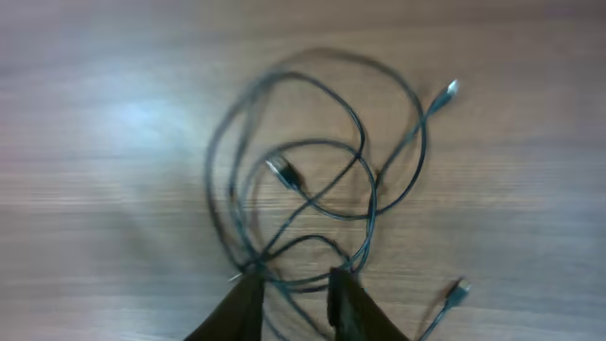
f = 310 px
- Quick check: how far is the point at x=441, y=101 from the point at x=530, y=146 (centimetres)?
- 7.9 centimetres
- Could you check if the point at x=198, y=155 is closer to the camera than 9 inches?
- no
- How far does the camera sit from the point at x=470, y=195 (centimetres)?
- 25.4 centimetres
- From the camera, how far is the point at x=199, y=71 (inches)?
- 11.2 inches
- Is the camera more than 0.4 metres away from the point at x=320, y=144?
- no
